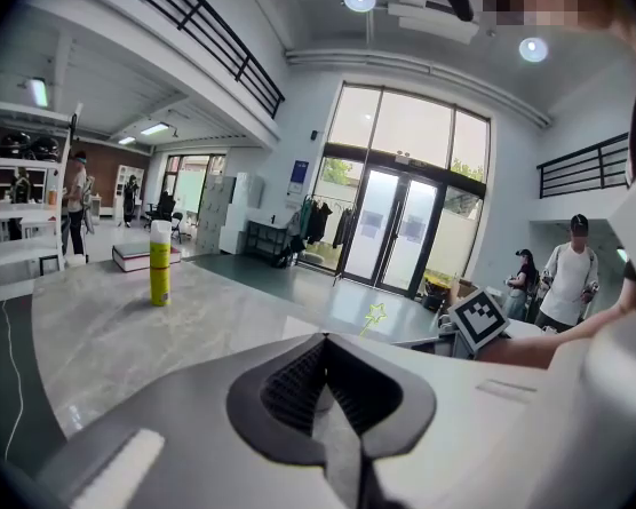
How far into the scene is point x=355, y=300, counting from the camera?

~274.2cm

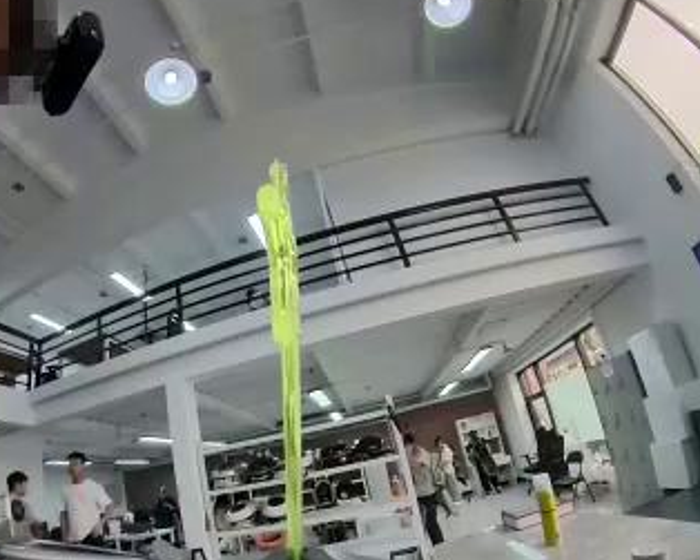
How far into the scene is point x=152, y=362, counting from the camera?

~316.7cm

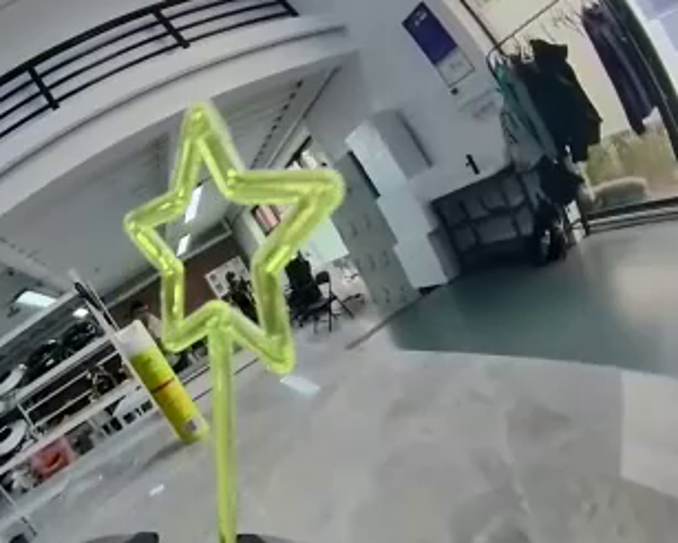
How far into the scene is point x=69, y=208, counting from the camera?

~276.1cm

